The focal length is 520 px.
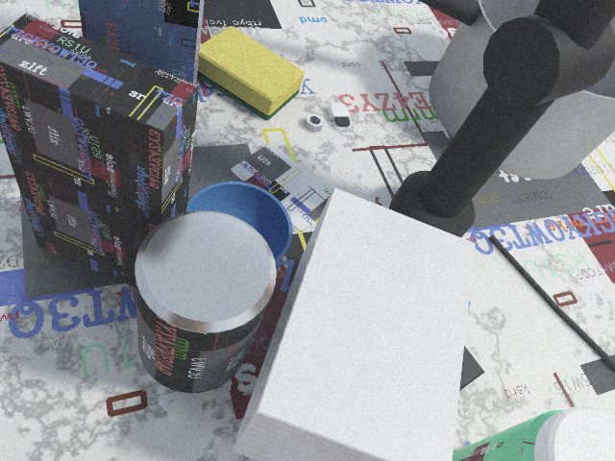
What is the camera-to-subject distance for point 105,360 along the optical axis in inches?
13.29

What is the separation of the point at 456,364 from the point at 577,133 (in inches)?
12.24

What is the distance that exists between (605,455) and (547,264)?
0.257 m

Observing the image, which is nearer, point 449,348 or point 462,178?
point 449,348

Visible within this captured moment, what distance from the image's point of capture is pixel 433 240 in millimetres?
340

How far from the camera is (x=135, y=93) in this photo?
243mm

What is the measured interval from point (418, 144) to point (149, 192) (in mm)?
333

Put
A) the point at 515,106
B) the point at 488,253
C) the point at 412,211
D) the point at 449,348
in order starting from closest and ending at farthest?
1. the point at 449,348
2. the point at 515,106
3. the point at 412,211
4. the point at 488,253

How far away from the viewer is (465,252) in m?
0.341

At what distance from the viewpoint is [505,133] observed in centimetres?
35.4

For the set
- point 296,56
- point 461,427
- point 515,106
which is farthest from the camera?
point 296,56

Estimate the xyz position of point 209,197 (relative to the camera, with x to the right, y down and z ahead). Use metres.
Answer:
(-0.077, -0.026, 0.402)

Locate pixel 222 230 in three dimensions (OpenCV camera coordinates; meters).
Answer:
(-0.047, 0.000, 0.284)

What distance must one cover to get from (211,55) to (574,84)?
0.316 meters

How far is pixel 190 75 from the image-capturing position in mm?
304

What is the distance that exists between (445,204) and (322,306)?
7.01 inches

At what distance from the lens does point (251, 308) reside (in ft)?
0.864

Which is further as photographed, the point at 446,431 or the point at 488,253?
the point at 488,253

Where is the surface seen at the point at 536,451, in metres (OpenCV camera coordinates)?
(0.114, 0.110, 0.256)

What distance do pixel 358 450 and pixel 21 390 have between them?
210 millimetres

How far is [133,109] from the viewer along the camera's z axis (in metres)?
0.237

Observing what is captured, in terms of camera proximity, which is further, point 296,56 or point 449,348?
point 296,56

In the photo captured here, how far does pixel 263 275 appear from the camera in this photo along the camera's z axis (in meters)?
0.275
